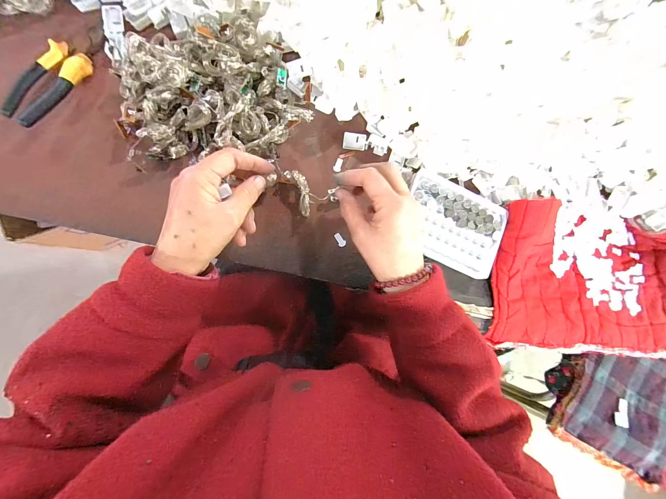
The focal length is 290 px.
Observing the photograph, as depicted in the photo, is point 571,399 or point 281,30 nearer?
point 281,30

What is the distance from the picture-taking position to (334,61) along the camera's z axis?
13.48 inches

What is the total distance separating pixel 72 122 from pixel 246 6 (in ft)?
0.78

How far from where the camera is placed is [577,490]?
49.00 inches

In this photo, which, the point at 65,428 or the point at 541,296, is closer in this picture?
the point at 65,428

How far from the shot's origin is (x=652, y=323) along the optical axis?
0.40 m

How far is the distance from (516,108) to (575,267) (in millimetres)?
227

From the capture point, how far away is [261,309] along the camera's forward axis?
1.404 ft

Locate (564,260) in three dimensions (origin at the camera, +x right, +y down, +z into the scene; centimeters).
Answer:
(31.4, 1.4, 39.2)

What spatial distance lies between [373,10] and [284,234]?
0.28m

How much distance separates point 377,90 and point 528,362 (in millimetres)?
1268

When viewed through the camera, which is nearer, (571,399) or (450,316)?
(450,316)

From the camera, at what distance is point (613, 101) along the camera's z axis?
35.8cm

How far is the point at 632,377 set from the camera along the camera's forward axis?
668 mm

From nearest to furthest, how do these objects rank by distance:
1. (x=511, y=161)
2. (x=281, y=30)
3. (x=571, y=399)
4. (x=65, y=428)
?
1. (x=65, y=428)
2. (x=281, y=30)
3. (x=511, y=161)
4. (x=571, y=399)

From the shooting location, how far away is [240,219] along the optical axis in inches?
10.21

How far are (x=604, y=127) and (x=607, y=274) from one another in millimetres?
195

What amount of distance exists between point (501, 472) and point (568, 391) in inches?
22.39

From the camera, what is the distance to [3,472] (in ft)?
0.64

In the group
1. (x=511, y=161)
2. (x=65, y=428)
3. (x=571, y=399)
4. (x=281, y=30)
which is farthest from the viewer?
(x=571, y=399)

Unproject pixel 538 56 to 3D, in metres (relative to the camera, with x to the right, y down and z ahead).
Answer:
(0.248, -0.233, 0.349)

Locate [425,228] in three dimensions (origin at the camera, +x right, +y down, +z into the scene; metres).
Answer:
(0.115, -0.026, 0.356)

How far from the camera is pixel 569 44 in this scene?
35.1 cm
